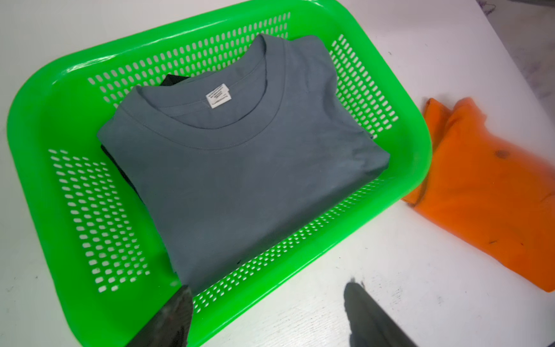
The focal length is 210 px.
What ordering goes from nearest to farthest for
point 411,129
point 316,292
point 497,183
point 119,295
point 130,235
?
point 119,295, point 130,235, point 411,129, point 316,292, point 497,183

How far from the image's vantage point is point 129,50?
0.210m

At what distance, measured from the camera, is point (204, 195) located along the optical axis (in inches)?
9.33

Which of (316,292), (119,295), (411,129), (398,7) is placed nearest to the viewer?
(119,295)

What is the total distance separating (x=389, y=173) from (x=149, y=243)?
0.290m

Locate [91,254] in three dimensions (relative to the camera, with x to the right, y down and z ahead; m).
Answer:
(-0.155, 0.063, 0.174)

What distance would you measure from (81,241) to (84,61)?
156 mm

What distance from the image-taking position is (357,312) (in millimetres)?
86

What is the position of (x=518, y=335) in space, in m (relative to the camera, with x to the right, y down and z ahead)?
(0.347, 0.219, 0.319)

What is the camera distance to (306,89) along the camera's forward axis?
0.285 meters

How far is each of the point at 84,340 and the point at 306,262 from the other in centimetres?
16.7

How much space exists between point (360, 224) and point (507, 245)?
11.82 inches

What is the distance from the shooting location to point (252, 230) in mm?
228

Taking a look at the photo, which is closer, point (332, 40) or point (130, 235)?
point (130, 235)

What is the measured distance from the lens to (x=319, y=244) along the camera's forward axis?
0.633 feet

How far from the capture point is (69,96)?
20.5cm

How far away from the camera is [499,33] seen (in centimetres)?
55.3

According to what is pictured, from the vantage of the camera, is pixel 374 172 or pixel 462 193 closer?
pixel 374 172

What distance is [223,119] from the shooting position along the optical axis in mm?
256

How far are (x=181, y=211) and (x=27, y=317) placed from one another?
18.7 centimetres

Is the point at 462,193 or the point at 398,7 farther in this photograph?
the point at 398,7

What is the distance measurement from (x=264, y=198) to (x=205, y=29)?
18.4 centimetres

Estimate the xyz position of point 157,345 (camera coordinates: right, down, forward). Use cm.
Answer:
(-3.6, 4.8, 6.3)
